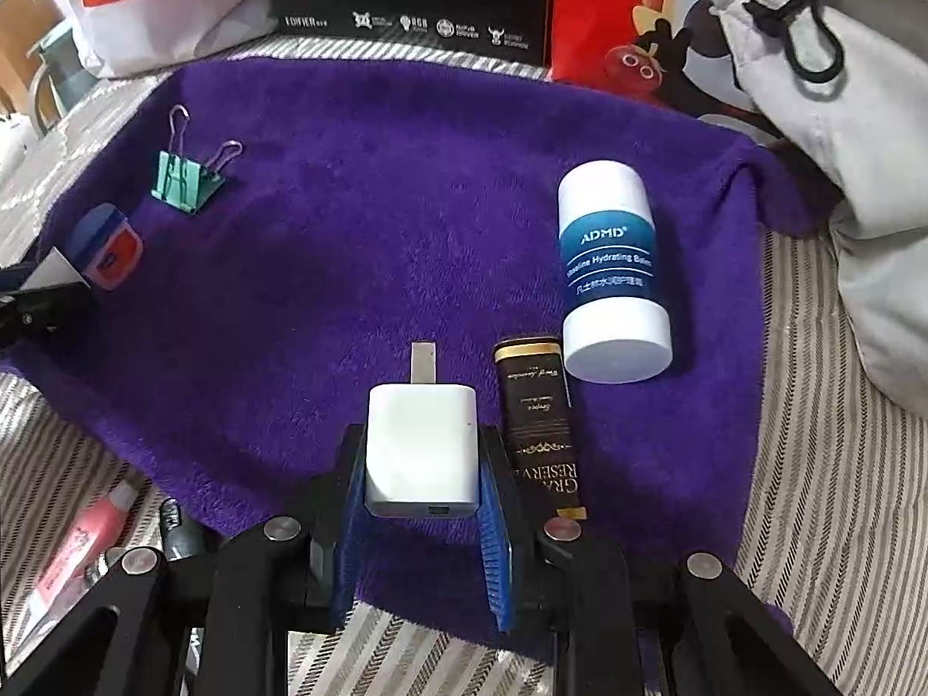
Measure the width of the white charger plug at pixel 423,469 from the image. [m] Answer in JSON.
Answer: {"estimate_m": 0.03}
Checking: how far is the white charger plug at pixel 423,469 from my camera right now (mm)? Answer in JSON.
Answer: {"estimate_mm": 103}
